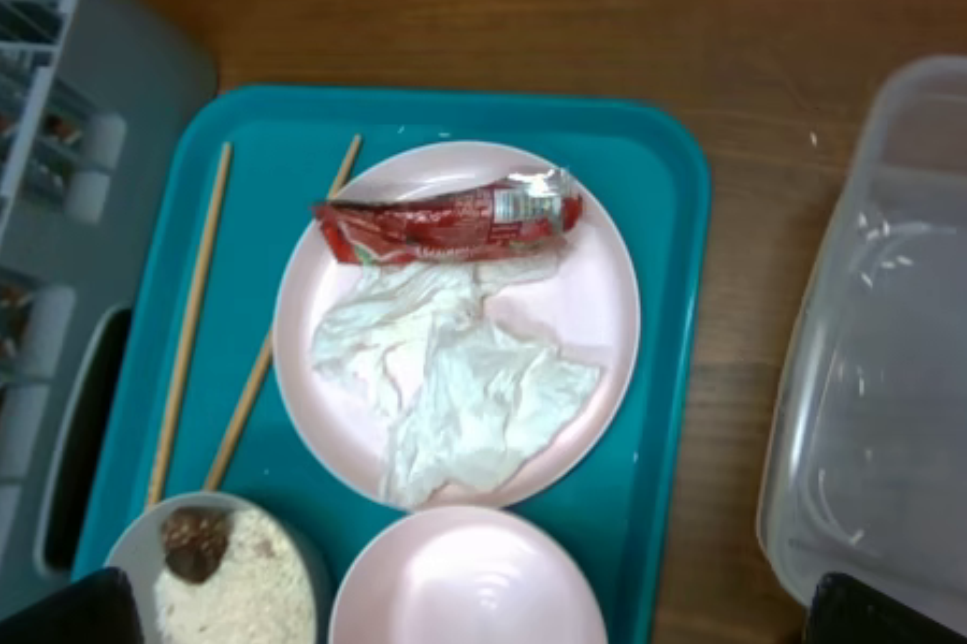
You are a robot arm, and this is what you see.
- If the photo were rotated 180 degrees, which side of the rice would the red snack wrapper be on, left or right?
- Left
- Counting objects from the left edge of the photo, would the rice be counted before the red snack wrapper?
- Yes
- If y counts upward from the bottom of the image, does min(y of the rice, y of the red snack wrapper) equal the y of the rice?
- Yes
